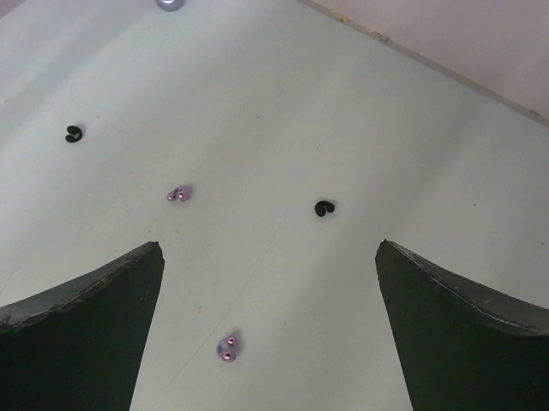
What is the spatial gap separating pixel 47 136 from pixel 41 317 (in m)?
0.588

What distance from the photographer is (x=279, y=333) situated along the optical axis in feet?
1.450

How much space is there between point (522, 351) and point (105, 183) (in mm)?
546

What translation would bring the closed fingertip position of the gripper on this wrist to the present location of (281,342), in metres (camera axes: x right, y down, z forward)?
(0.011, 0.145, 0.288)

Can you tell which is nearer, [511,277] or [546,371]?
[546,371]

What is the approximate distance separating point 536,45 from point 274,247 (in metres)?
0.453

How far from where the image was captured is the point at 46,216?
507 mm

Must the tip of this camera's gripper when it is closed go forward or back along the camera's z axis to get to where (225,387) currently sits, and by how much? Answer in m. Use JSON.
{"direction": "forward", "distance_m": 0.269}

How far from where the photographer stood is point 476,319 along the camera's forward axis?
7.8cm

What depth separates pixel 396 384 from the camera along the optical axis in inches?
16.43

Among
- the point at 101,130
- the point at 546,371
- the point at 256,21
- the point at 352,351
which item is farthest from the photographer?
the point at 256,21

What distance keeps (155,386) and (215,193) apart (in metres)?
0.251

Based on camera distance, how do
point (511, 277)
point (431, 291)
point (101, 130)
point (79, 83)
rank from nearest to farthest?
point (431, 291) < point (511, 277) < point (101, 130) < point (79, 83)

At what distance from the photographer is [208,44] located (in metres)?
0.632

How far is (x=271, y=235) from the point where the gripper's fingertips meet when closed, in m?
0.343

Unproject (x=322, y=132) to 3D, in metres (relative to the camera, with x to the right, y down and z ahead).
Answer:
(0.071, -0.110, 0.556)

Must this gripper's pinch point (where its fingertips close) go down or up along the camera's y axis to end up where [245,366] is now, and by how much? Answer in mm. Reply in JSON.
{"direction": "down", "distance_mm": 170}

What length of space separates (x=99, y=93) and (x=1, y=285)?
1.045 ft

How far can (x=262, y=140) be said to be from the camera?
552 millimetres

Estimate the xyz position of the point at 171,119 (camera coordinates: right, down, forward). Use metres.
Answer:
(-0.160, -0.133, 0.570)

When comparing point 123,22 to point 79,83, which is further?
point 123,22

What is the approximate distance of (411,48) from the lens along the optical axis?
626 millimetres

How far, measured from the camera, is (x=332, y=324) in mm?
445

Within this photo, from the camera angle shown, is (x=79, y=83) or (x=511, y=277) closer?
(x=511, y=277)

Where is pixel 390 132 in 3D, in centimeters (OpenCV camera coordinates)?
(17.4, -11.0, 55.5)

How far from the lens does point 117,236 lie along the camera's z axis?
0.494 metres

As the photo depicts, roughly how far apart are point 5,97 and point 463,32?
2.393 ft
